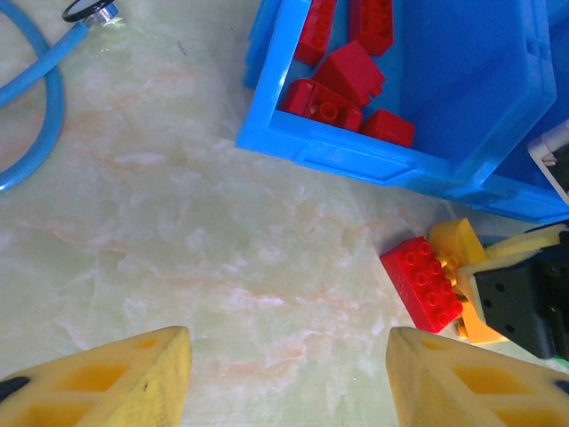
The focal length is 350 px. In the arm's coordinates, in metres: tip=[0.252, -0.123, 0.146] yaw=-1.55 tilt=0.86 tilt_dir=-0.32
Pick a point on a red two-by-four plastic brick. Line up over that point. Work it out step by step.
Red two-by-four plastic brick: pixel (308, 100)
Going straight down, the gripper lands at: (211, 318)
Error right in the picture ≈ 0.053 m
Error up in the picture ≈ 0.148 m
Picture right, in the arm's axes = (cos(yaw), sin(yaw)) = (cos(-1.55), sin(-1.55)) = (0.021, -1.000)
Picture up, in the arm's axes = (-sin(yaw), cos(yaw)) = (1.000, 0.021)
Move = error right · picture right + error up · picture up = 0.053 · (0.021, -1.000) + 0.148 · (1.000, 0.021) = (0.149, -0.050) m
New position = tip + move = (0.252, -0.123) + (0.149, -0.050) = (0.401, -0.173) m
Distance to move = √(0.149² + (-0.050)²) = 0.157 m
Already lined up (within 0.02 m)? 0.157 ≥ 0.02, so no
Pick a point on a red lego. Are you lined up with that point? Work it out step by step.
Red lego: pixel (415, 273)
Going straight down, the gripper lands at: (211, 318)
Error right in the picture ≈ 0.139 m
Error up in the picture ≈ 0.032 m
Picture right, in the arm's axes = (cos(yaw), sin(yaw)) = (cos(-1.55), sin(-1.55)) = (0.021, -1.000)
Picture up, in the arm's axes = (-sin(yaw), cos(yaw)) = (1.000, 0.021)
Move = error right · picture right + error up · picture up = 0.139 · (0.021, -1.000) + 0.032 · (1.000, 0.021) = (0.035, -0.138) m
New position = tip + move = (0.252, -0.123) + (0.035, -0.138) = (0.287, -0.261) m
Distance to move = √(0.035² + (-0.138)²) = 0.142 m
Lined up (within 0.02 m)? 0.142 ≥ 0.02, so no
